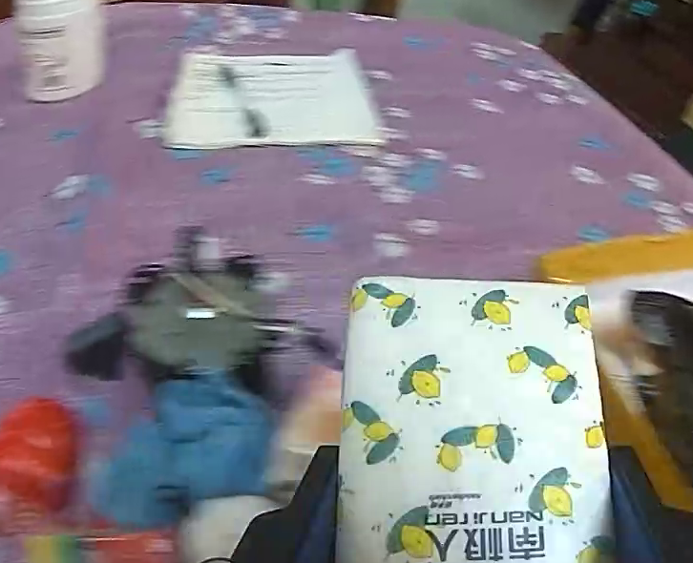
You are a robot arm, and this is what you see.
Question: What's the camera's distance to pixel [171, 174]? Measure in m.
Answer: 0.405 m

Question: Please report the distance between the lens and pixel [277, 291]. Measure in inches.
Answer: 12.6 in

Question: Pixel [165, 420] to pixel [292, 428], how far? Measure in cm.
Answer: 5.0 cm

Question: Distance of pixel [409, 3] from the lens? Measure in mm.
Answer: 3549 mm

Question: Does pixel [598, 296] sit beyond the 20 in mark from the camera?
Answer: no

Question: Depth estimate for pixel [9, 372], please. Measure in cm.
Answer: 26.4 cm

